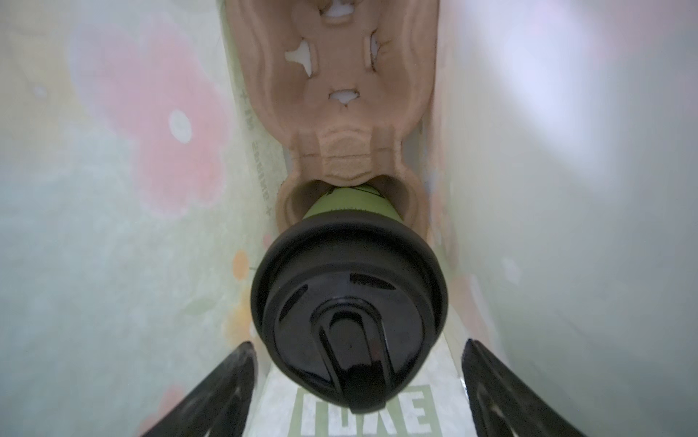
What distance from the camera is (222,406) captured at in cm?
6.7

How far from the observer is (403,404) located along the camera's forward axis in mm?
150

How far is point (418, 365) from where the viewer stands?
102 millimetres

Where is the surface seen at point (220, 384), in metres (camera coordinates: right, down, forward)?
(-0.038, 0.044, 0.068)

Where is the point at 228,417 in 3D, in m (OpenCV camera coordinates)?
(-0.037, 0.054, 0.071)

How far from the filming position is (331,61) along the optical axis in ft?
0.57

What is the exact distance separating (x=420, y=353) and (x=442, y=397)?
0.07 m

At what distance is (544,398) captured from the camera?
100mm

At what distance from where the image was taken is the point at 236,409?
0.08 metres

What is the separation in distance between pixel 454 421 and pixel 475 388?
0.07m

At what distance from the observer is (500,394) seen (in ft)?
0.25

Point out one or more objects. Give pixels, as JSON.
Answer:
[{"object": "lidded green cup", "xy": [349, 299]}]

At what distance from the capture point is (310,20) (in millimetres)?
163
